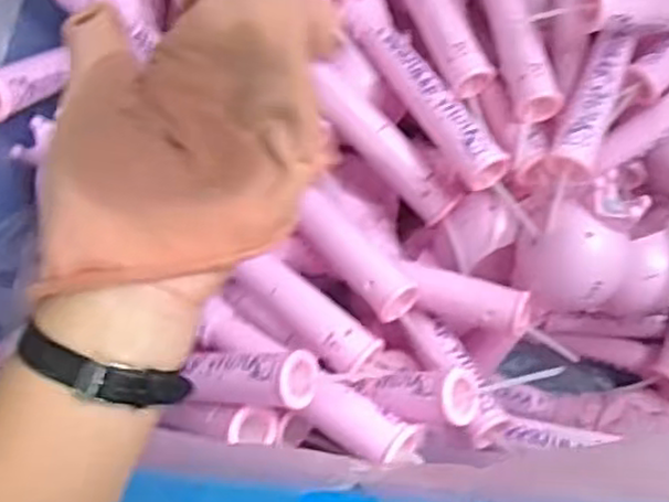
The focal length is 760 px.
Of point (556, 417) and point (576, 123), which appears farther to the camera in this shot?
point (556, 417)

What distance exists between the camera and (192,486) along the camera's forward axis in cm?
34.3

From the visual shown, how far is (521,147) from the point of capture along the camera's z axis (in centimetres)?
56.6

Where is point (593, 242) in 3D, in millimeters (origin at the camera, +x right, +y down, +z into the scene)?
(188, -6, 529)

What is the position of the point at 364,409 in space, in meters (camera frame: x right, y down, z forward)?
(0.024, 0.105, 0.525)

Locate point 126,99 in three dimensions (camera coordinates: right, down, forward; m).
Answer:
(-0.083, -0.063, 0.332)

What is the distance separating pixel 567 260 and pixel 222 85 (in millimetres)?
301

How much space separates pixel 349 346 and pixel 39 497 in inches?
10.63

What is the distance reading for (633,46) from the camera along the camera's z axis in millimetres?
567

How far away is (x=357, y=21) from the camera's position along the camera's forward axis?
24.67 inches

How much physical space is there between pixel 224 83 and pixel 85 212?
0.300 ft

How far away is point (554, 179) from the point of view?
1.807ft

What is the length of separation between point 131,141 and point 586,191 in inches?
13.20

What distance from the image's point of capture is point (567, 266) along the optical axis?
0.54m

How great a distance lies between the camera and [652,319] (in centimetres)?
63.1

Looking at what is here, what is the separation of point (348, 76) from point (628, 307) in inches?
11.77

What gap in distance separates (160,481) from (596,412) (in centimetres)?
42.1

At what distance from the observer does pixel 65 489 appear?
1.037ft

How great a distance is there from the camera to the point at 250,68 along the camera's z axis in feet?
1.15
